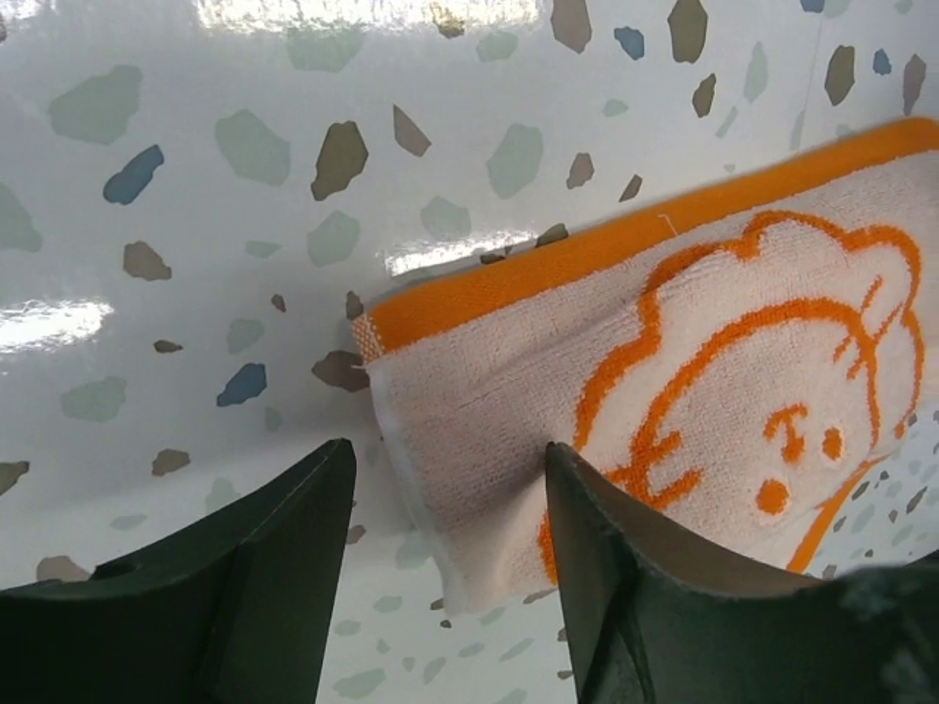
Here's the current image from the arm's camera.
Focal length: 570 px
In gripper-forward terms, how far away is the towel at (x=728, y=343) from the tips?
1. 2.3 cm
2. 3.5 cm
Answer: 2
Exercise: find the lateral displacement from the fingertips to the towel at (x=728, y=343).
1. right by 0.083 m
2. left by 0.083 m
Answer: 1
